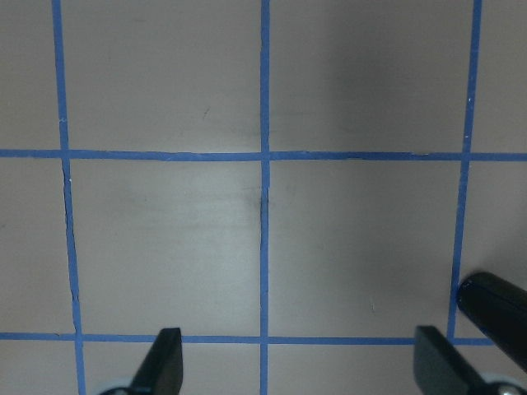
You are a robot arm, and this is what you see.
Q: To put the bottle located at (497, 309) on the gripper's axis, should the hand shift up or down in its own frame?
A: down
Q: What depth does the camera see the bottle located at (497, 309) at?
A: 40.9 cm
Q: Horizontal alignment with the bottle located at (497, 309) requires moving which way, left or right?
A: right
